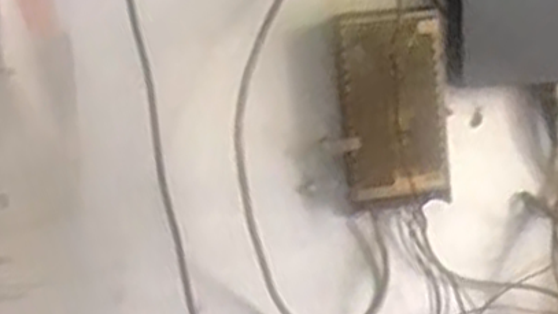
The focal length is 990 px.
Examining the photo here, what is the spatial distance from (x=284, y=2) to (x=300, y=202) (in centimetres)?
20.8

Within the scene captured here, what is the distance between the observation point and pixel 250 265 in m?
1.044

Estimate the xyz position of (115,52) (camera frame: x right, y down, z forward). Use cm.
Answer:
(-16.2, -10.4, 99.8)

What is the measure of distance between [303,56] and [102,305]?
0.325m

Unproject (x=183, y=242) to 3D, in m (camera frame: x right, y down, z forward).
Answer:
(-0.098, 0.088, 1.020)

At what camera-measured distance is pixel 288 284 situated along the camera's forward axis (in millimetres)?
1052

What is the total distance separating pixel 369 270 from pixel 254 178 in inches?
6.46

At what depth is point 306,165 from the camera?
1.028 m

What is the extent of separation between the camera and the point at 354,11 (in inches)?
39.20

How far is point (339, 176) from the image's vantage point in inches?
40.67

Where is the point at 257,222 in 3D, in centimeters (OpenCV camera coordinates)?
(-2.3, 6.9, 103.3)

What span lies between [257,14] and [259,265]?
26.2 centimetres

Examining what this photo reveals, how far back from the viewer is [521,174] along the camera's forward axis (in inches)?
42.77

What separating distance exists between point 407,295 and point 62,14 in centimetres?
46.4

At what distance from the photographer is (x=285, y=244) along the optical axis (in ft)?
3.426

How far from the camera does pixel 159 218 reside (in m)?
1.007

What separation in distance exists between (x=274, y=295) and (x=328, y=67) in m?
0.249

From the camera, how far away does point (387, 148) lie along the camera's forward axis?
3.304 ft
